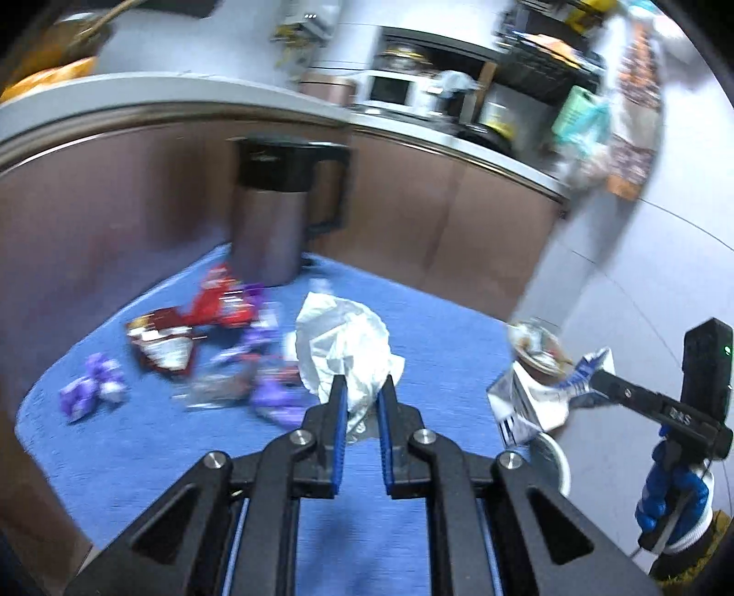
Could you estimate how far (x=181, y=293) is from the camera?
1.272 feet

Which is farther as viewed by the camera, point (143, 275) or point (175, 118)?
point (143, 275)

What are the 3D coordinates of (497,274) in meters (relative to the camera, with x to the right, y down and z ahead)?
(0.570, -0.144, 1.092)

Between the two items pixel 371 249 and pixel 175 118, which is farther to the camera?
pixel 371 249

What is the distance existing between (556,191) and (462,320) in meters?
0.80

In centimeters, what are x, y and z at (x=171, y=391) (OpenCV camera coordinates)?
(-21.3, 9.3, 25.2)

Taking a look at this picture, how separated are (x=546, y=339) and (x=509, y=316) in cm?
29.6

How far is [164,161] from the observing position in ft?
1.01

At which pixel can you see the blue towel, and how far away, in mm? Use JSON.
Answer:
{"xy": [440, 330], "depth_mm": 459}

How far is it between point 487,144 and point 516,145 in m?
0.49

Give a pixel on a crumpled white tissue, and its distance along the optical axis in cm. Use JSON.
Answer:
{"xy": [344, 341], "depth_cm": 11.5}

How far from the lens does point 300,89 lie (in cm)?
110.3

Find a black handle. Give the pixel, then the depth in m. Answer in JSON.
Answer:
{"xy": [339, 191], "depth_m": 0.435}

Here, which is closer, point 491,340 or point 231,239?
point 231,239

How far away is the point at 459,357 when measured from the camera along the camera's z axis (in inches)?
16.07

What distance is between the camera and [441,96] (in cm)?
97.5

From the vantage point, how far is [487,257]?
1.07m

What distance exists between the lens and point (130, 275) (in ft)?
1.07

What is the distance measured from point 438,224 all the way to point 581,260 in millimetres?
584

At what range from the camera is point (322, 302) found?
125mm
